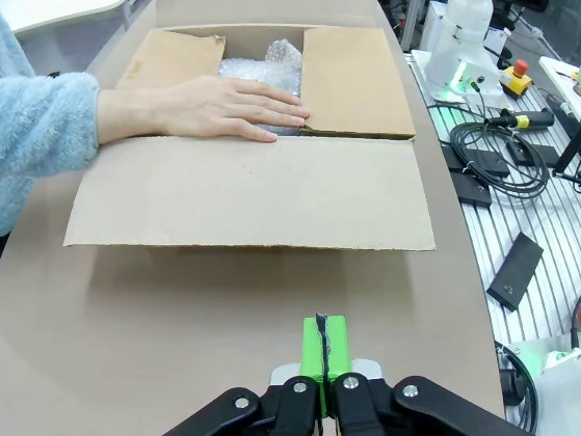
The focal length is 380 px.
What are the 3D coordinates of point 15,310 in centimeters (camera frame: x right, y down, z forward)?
(-32.4, 10.5, 34.9)

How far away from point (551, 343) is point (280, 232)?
49.2 cm

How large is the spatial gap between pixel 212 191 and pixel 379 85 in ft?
0.802

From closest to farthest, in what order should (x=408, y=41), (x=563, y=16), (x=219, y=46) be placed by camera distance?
(x=219, y=46), (x=408, y=41), (x=563, y=16)

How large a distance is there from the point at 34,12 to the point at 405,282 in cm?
140.2

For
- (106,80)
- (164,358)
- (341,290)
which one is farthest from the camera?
(106,80)

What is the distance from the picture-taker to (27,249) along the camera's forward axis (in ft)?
1.303

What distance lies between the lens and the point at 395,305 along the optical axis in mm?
376

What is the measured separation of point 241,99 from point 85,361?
12.41 inches

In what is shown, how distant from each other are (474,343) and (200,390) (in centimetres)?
28.3

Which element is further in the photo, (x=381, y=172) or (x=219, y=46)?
(x=219, y=46)

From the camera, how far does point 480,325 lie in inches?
14.22

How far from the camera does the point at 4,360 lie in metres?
0.313

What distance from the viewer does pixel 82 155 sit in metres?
0.339

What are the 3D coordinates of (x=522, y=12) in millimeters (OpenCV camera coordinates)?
(2642, -2406, 3297)

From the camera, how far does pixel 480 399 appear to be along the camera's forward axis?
0.314 meters

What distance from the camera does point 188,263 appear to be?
1.308ft

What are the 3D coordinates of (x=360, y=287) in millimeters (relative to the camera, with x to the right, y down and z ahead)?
(73, 73, 388)

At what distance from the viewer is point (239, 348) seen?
0.347 meters

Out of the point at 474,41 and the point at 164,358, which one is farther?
the point at 474,41

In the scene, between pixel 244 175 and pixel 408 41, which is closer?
pixel 244 175

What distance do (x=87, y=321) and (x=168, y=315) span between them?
0.093 meters

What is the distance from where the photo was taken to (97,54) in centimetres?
245.5
